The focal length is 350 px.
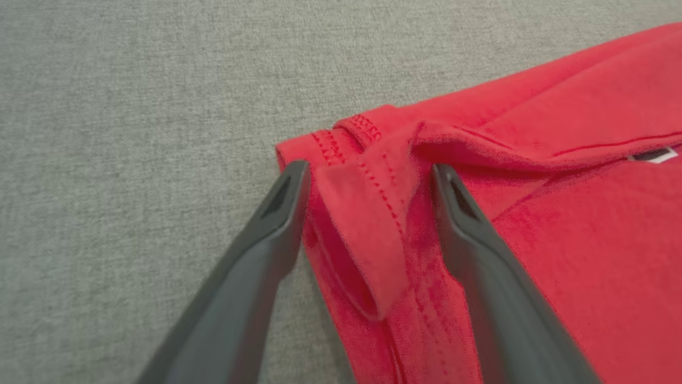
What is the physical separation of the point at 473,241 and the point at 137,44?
14.4 cm

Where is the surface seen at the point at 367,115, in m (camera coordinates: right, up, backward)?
(0.010, 0.029, -0.128)

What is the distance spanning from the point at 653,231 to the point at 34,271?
207mm

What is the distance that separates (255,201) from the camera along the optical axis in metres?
0.116

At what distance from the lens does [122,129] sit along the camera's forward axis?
0.121 meters

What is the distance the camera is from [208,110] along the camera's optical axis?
0.128 metres

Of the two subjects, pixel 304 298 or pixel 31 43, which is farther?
pixel 31 43

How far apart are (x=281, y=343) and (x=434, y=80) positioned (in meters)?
0.116

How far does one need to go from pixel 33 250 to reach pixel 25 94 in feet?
0.197

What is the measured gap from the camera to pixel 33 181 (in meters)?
0.110

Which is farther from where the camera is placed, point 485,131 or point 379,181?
point 485,131

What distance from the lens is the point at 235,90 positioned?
0.435 ft

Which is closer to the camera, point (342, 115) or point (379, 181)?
point (379, 181)

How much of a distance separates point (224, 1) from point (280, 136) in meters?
0.079

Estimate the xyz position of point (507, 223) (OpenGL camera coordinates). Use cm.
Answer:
(5.9, -1.1, -12.3)

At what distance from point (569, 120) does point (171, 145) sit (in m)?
0.153

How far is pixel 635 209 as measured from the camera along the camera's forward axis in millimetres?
129

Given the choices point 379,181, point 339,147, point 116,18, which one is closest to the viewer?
point 379,181

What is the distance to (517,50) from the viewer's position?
0.163 metres

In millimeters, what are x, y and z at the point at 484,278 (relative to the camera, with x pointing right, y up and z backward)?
(30, -18, -73)

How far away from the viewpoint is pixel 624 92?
0.473 ft

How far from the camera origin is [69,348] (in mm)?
96

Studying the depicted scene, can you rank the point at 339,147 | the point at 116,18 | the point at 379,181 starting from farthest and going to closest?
the point at 116,18 → the point at 339,147 → the point at 379,181
